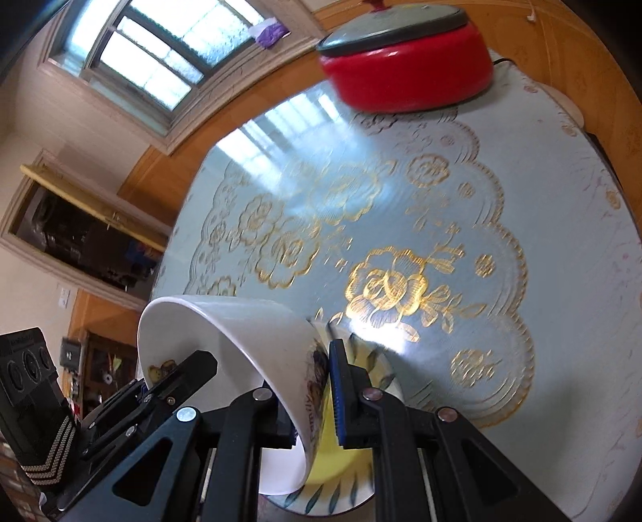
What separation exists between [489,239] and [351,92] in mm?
321

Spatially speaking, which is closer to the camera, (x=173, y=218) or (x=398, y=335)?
(x=398, y=335)

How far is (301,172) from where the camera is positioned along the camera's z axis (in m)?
0.388

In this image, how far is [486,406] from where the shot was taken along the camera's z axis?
0.485 feet

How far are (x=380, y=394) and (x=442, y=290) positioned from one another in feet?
0.543

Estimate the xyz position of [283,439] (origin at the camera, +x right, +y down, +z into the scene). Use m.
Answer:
(-0.010, 0.048, 0.062)

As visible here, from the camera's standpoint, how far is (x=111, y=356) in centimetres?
147.1

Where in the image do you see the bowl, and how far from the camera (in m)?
(224, 321), 0.079 m

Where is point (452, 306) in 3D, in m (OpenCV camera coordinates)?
(0.123, 0.025, 0.198)

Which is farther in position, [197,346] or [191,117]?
[191,117]

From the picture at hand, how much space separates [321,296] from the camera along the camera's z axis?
0.278 meters

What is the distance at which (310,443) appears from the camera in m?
0.074

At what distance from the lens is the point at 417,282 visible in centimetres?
22.4

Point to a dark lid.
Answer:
(395, 29)

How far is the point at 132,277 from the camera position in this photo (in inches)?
119.79

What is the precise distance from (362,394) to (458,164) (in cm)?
28.7

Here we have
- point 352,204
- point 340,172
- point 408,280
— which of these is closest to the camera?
point 408,280

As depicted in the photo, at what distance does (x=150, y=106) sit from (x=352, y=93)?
1.755 meters

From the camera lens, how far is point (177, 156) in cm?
146.9
